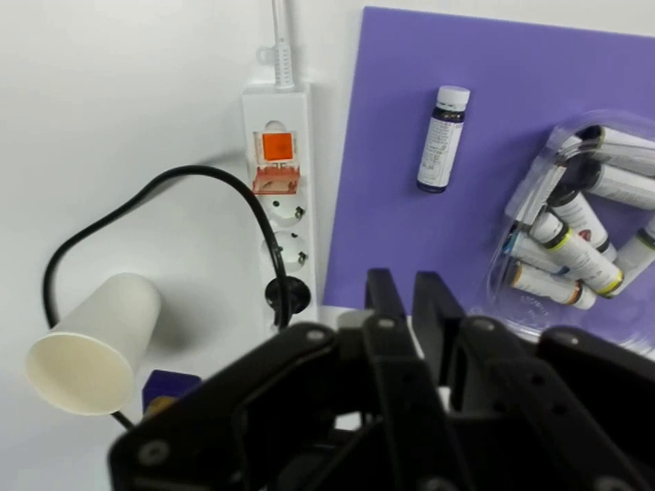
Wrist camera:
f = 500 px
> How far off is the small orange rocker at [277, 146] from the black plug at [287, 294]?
About 11.8 cm.
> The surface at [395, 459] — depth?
About 7.4 cm.
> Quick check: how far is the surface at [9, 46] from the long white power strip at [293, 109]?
About 22.5 cm.
